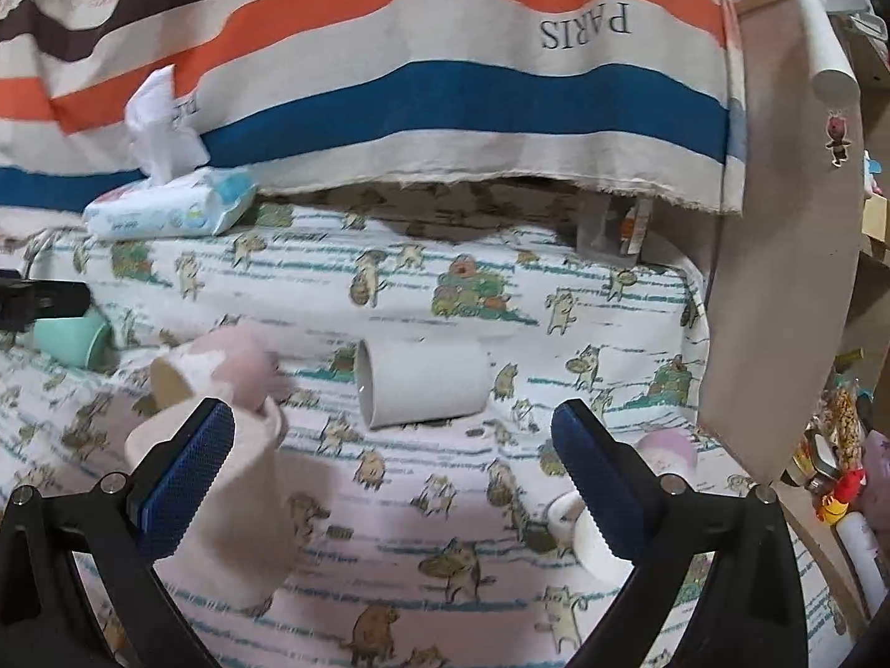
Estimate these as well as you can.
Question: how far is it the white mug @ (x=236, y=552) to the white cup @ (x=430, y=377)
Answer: 21 centimeters.

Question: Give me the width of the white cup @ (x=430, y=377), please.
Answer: 7 centimeters.

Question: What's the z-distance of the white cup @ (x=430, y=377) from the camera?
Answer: 32 centimeters.

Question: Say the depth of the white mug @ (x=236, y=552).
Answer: 14 centimeters.

